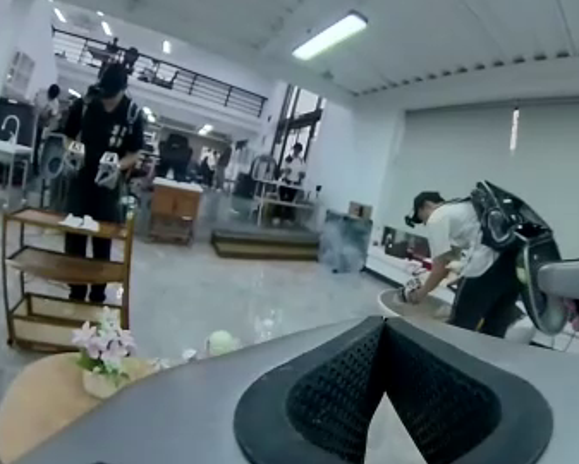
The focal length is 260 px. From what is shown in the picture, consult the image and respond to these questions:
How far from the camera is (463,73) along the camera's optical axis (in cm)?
221.1

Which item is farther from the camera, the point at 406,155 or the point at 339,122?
the point at 339,122

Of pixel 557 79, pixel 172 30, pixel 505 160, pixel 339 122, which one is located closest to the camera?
pixel 557 79

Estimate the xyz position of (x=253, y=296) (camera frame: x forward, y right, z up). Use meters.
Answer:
(2.488, -0.339, -0.589)

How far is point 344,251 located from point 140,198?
3.080 m

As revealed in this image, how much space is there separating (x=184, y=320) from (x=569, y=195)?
3.395 meters

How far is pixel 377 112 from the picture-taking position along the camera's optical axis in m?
3.556

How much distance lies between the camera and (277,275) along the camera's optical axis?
3080 millimetres

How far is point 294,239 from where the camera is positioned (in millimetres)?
3947

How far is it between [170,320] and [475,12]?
10.986ft

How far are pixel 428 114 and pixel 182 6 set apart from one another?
3.422m

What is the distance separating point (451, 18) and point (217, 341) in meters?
2.733

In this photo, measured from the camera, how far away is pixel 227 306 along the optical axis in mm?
2219

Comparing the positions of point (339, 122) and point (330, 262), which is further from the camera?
point (339, 122)

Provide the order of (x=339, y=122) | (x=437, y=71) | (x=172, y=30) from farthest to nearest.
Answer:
(x=339, y=122)
(x=172, y=30)
(x=437, y=71)

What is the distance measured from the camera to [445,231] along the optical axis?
125.2 centimetres

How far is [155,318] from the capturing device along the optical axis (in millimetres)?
1834

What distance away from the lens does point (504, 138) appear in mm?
2011

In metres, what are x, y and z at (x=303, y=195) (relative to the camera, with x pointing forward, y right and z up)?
(4.846, 0.239, 0.678)

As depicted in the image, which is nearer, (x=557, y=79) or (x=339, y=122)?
(x=557, y=79)

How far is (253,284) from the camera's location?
2.728 meters

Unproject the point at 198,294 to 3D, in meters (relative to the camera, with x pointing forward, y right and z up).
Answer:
(2.311, -0.782, -0.534)

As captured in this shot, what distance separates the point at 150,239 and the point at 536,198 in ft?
14.487
